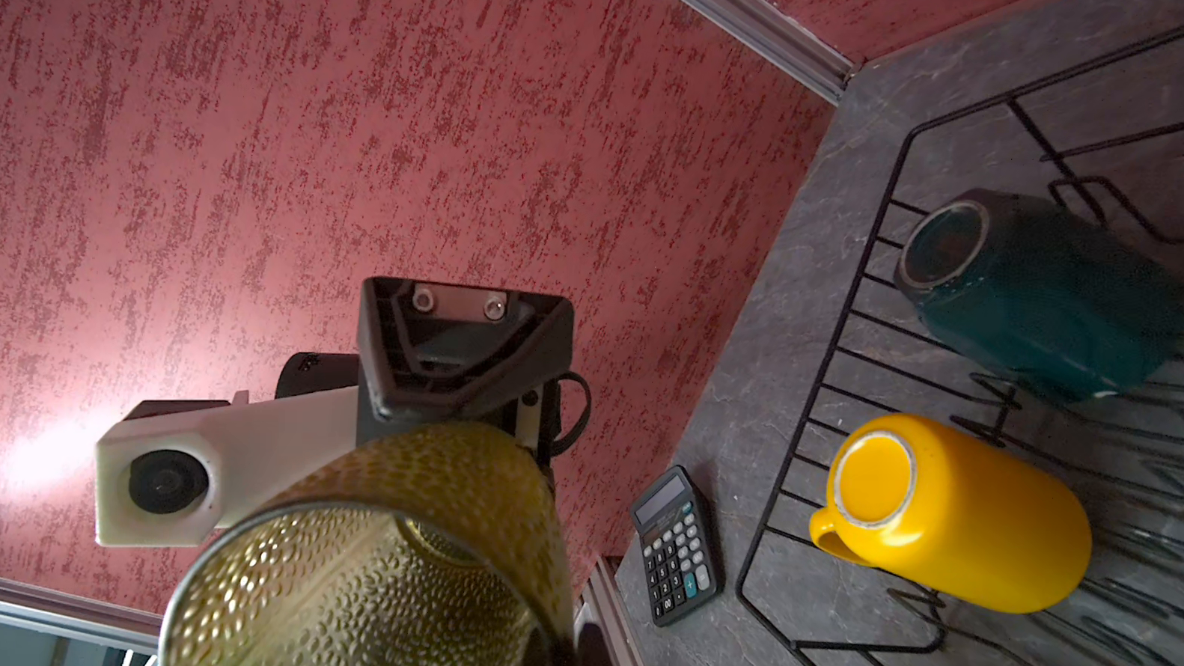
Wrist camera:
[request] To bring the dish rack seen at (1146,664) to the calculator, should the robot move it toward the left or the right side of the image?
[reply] Left
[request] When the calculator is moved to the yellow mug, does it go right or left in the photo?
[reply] Right
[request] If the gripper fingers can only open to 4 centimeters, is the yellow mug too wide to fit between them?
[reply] Yes
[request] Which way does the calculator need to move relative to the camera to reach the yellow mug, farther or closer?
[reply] Closer
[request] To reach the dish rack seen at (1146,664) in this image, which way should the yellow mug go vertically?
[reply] Down
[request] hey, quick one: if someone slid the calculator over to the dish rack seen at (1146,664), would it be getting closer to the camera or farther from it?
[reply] Closer
